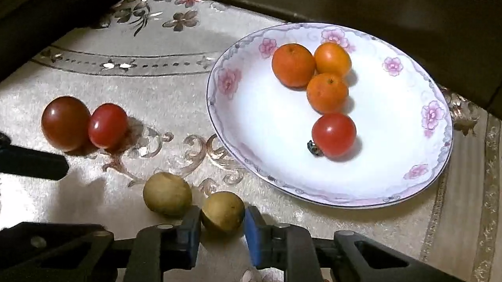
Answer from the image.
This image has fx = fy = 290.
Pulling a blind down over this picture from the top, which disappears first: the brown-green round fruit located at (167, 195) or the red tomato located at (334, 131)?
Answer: the red tomato
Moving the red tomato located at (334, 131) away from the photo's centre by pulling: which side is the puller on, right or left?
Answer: right
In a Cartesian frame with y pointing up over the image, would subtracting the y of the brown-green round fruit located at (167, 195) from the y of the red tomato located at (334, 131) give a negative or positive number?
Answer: positive
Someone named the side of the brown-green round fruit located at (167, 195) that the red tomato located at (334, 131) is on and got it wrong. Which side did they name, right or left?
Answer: left
